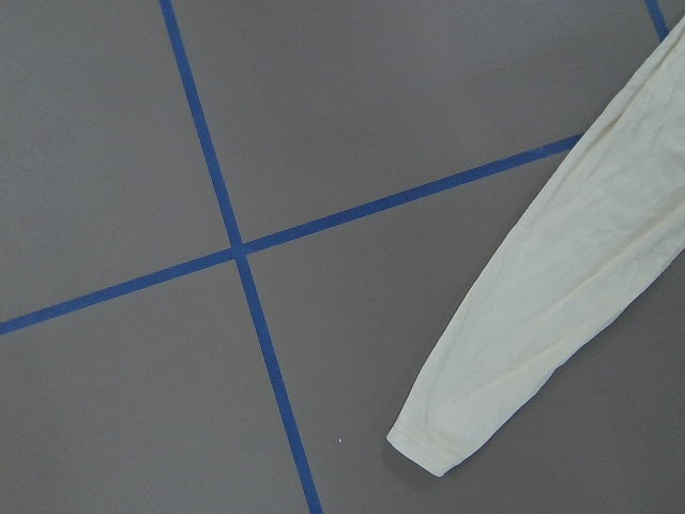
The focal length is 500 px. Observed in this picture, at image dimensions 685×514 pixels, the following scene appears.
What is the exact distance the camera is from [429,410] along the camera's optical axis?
39.8 centimetres

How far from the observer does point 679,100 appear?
0.415 m

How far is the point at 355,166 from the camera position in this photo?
0.423m

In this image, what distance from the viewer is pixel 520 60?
1.396 ft

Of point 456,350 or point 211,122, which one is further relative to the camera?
point 211,122

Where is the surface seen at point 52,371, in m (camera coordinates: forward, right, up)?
(0.416, -0.243, -0.093)

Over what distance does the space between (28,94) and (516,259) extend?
0.446 metres

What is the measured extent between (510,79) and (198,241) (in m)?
0.298

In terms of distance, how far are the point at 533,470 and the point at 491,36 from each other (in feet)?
1.187

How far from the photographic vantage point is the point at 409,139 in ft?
1.387

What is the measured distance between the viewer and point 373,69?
0.429 m

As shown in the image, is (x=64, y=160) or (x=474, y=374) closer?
(x=474, y=374)

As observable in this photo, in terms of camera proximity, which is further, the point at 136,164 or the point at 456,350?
the point at 136,164

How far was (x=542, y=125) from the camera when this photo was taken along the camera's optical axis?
0.420 meters

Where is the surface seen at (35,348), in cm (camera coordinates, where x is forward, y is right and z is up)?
(41.8, -25.8, -7.5)

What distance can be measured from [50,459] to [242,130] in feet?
1.043

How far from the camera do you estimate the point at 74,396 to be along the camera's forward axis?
413 millimetres

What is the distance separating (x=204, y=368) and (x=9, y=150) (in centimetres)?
25.9

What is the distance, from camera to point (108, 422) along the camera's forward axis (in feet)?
1.346

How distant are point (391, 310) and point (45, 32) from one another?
1.291 ft

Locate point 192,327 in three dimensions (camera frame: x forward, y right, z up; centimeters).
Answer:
(41.5, -12.6, -5.6)
